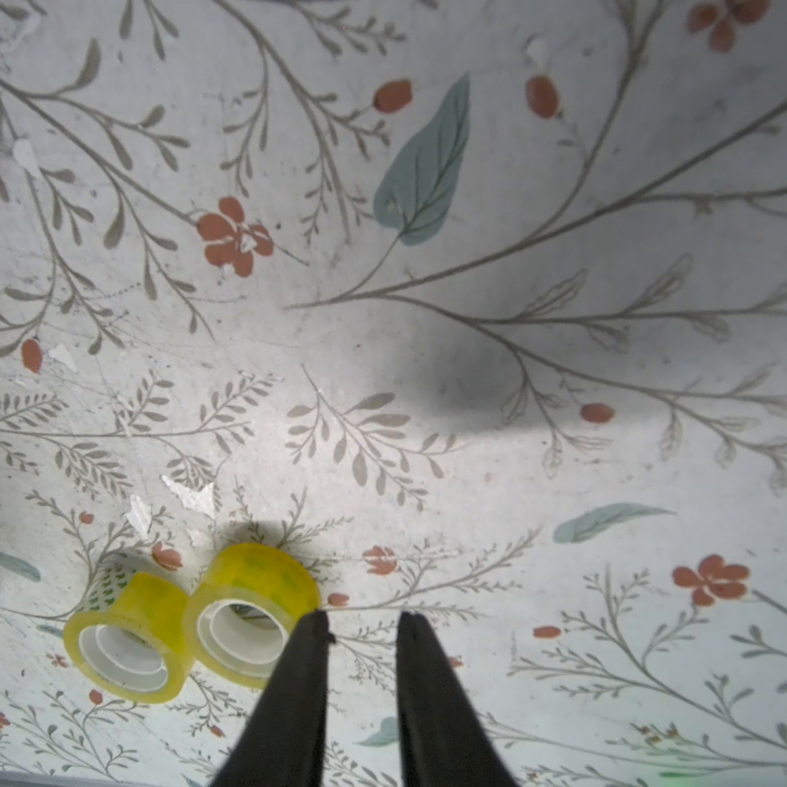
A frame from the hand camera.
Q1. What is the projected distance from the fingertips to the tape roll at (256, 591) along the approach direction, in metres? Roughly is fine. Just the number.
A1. 0.04

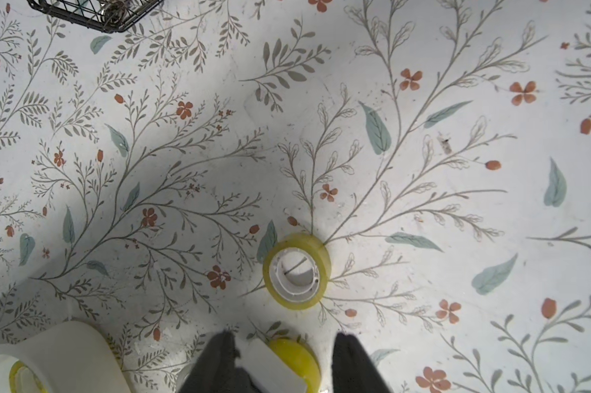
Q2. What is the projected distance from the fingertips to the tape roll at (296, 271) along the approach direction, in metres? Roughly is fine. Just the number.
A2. 0.12

